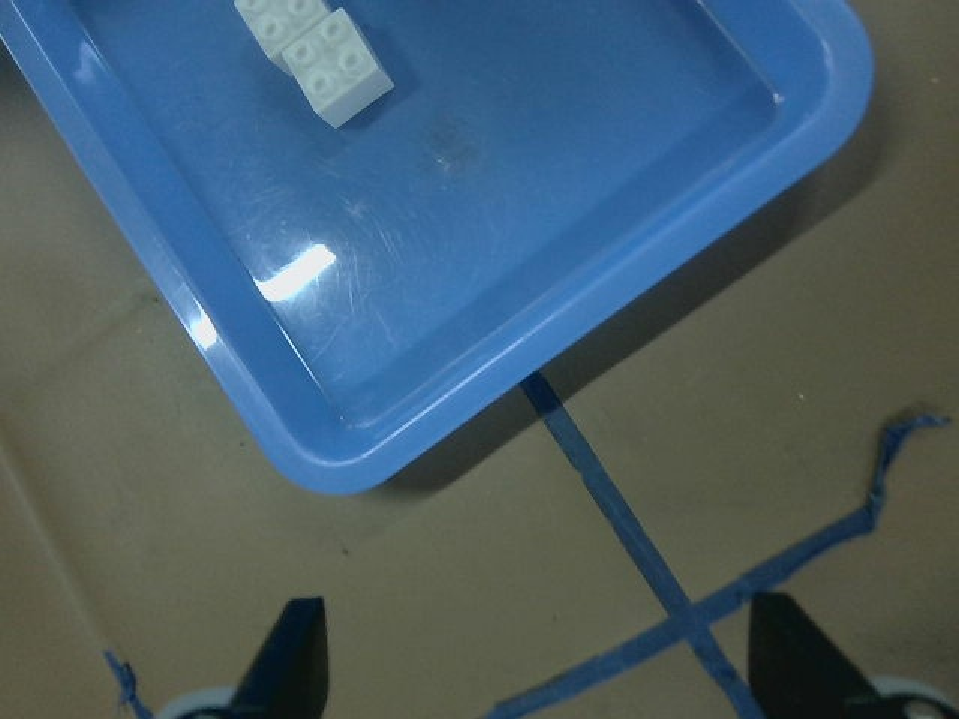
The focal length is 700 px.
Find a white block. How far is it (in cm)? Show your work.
Location: (337, 71)
Edges: (305, 92), (368, 46)
Size in pixels = sqrt((368 - 305)^2 + (92 - 46)^2) = 78 px
Real size ≈ 3.2 cm
Depth = focal length * real size / size in pixels = 700 * 3.2 / 78 = 28.7 cm
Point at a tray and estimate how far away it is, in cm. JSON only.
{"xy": [370, 276], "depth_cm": 30.2}
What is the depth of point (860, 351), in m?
0.255
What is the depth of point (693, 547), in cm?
26.8
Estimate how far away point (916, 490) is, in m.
0.250
